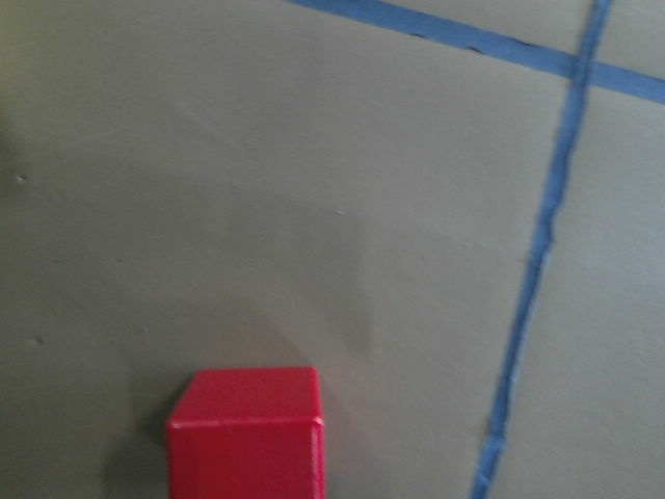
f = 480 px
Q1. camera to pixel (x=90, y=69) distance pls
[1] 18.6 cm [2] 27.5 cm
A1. [1]

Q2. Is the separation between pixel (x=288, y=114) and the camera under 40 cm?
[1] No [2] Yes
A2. [2]

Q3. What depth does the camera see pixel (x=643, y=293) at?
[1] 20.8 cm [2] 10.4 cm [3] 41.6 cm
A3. [1]

